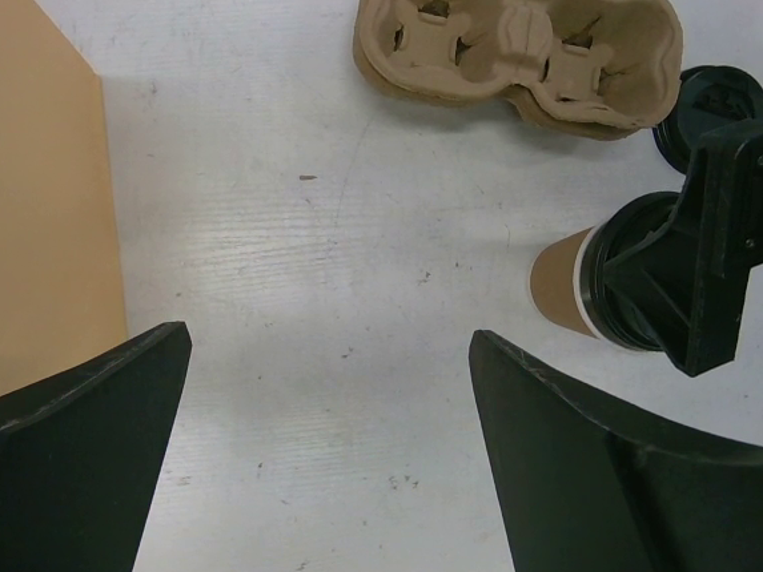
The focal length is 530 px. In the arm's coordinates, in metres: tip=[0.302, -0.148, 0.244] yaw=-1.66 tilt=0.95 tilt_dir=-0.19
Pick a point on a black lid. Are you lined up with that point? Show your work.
Black lid: pixel (718, 97)
Going straight down, the gripper lands at: (297, 319)
Offset right in the image: about 0.324 m
Offset up in the image: about 0.175 m
Image right, in the arm's axes = (cos(yaw), sin(yaw)) = (cos(-1.66), sin(-1.66)) = (-0.089, -0.996)
Image up, in the arm's axes = (-sin(yaw), cos(yaw)) = (0.996, -0.089)
Move = offset right * image right + offset up * image up = 0.324 * (-0.089, -0.996) + 0.175 * (0.996, -0.089) = (0.145, -0.338) m
Target = tip + move = (0.302, -0.148) + (0.145, -0.338) = (0.447, -0.486) m
Length of the move = sqrt(0.145^2 + (-0.338)^2) = 0.368 m
Lined up (within 0.02 m)? 0.368 >= 0.02, so no
